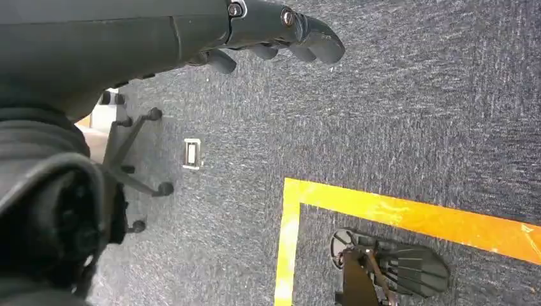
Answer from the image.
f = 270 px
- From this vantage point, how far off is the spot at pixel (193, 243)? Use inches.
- It's 41.2 inches away.
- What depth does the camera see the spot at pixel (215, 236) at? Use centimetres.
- About 96.2 centimetres from the camera.
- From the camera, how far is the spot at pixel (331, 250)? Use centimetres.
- It's about 64.5 centimetres away.
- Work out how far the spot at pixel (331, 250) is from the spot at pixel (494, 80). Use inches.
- Close to 18.4 inches.
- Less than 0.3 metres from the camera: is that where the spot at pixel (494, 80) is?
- no
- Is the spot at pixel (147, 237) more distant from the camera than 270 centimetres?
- no
